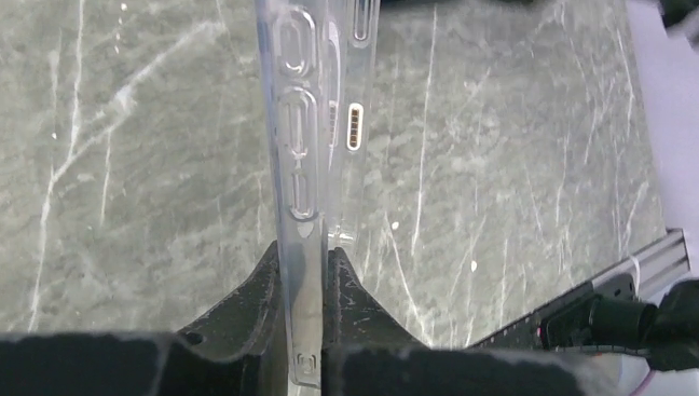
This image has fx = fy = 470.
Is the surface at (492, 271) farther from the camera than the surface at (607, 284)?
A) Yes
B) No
B)
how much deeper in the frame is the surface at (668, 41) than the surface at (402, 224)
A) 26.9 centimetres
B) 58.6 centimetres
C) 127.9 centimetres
A)
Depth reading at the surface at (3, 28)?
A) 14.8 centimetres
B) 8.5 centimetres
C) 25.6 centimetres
C)
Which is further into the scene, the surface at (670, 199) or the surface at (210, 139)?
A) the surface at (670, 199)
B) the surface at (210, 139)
A)
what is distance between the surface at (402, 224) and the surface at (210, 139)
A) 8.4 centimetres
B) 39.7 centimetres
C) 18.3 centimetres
C)
